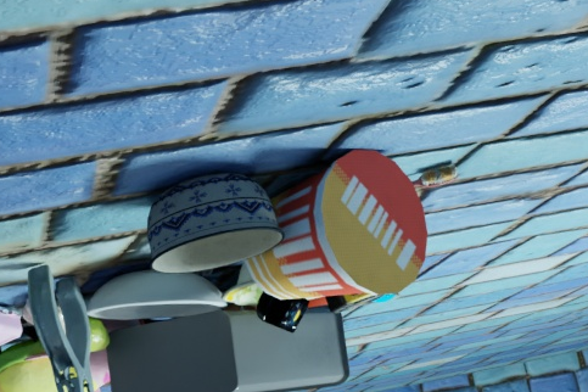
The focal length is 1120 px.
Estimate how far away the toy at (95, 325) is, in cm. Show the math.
Endpoints: (22, 305), (109, 342)
Physical size ≈ 10.3 cm
Size in the image = √((109 - 22)² + (342 - 305)²) = 95 px
Distance from the camera = focal length × physical size / size in the image = 1120 × 10.3 / 95 = 121.4 cm
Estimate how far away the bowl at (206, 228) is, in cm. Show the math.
Endpoints: (146, 227), (280, 228)
Physical size ≈ 11.2 cm
Size in the image = √((280 - 146)² + (228 - 227)²) = 134 px
Distance from the camera = focal length × physical size / size in the image = 1120 × 11.2 / 134 = 93.6 cm
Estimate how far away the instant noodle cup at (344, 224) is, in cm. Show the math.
Endpoints: (244, 263), (423, 263)
Physical size ≈ 15.8 cm
Size in the image = 423 - 244 = 179 px
Distance from the camera = focal length × physical size / size in the image = 1120 × 15.8 / 179 = 98.9 cm
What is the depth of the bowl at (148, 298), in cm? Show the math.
Endpoints: (88, 299), (222, 294)
Physical size ≈ 14.4 cm
Size in the image = √((222 - 88)² + (299 - 294)²) = 134 px
Distance from the camera = focal length × physical size / size in the image = 1120 × 14.4 / 134 = 120.4 cm
